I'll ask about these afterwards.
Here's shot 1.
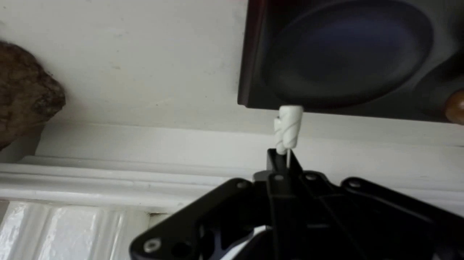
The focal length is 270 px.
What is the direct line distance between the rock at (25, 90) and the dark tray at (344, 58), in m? About 0.212 m.
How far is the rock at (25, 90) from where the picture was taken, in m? Roughly 0.188 m from the viewpoint.
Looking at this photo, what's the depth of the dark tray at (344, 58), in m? Maybe 0.146 m.
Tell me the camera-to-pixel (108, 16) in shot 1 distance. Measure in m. Approximately 0.141 m.
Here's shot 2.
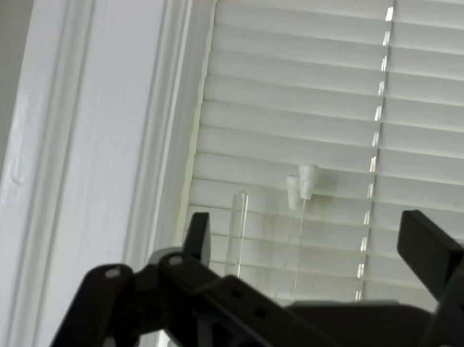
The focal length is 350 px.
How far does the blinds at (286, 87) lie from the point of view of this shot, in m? Depth: 0.258 m.
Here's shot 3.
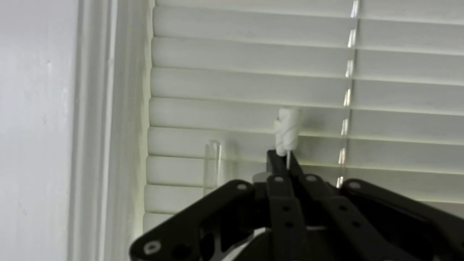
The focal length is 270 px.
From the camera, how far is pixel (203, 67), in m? The camera is 0.172 m from pixel (203, 67).
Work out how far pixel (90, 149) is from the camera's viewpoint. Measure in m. About 0.150 m from the camera.
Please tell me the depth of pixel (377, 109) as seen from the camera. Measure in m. Roughly 0.173 m.
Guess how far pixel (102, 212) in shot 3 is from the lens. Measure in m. It's 0.156 m away.
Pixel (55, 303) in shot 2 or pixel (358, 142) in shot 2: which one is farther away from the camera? It would be pixel (358, 142) in shot 2.
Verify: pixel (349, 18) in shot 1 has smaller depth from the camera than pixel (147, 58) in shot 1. Yes
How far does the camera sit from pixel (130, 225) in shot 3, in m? 0.171 m or so.
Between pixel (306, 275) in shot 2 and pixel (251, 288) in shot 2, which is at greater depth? Pixel (306, 275) in shot 2 is further away.
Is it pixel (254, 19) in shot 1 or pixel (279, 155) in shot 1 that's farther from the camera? Pixel (279, 155) in shot 1 lies farther out.
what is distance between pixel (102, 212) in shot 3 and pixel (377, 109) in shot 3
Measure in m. It's about 0.182 m.
